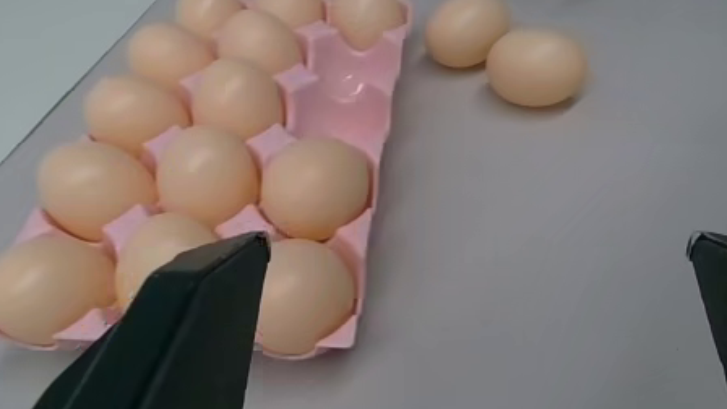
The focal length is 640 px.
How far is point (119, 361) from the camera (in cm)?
6.5
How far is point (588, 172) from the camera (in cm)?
28.7
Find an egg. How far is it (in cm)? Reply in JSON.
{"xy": [46, 281], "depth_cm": 21.5}
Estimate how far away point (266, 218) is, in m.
0.239
